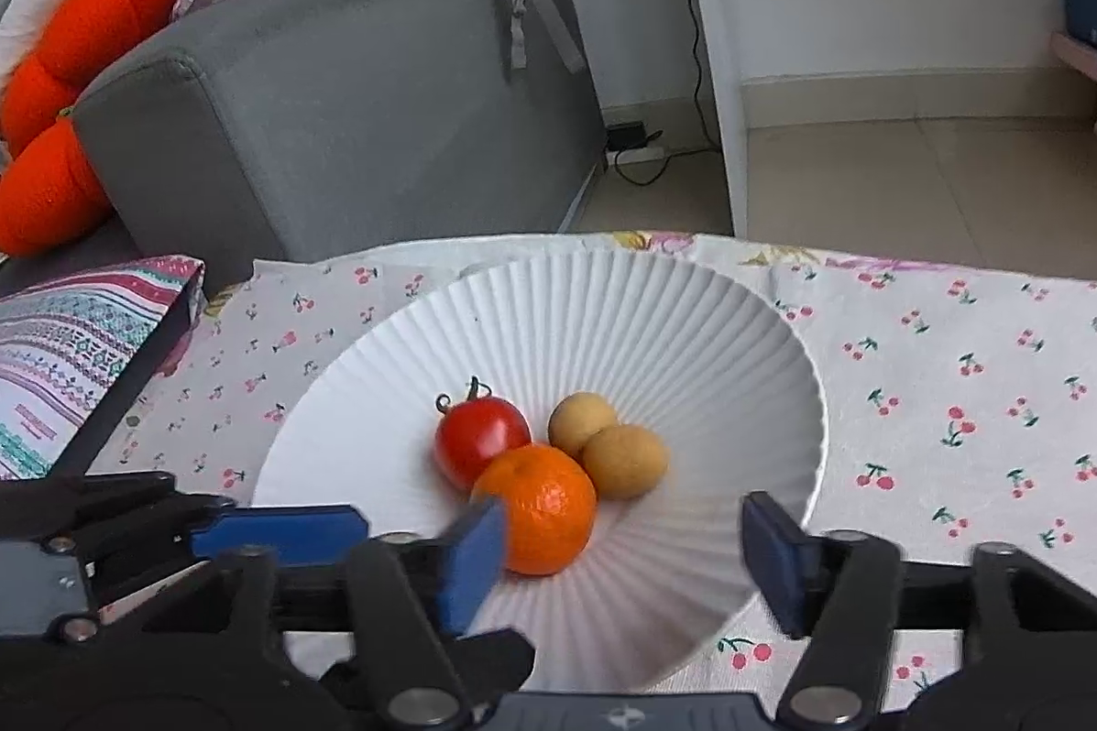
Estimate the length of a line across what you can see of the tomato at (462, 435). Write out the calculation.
Physical span: about 3.5 cm
Endpoints: (435, 457), (507, 402)
Span in pixels = sqrt((507 - 435)^2 + (457 - 402)^2) = 91 px
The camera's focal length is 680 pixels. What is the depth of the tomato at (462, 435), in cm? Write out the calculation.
Distance from the camera = focal length * physical span / span in pixels = 680 * 3.5 / 91 = 26.2 cm
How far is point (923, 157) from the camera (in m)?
1.05
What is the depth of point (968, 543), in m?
0.21
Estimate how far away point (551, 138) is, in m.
0.93
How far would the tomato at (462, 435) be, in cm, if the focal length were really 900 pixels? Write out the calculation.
Distance from the camera = focal length * physical span / span in pixels = 900 * 3.5 / 91 = 34.6 cm
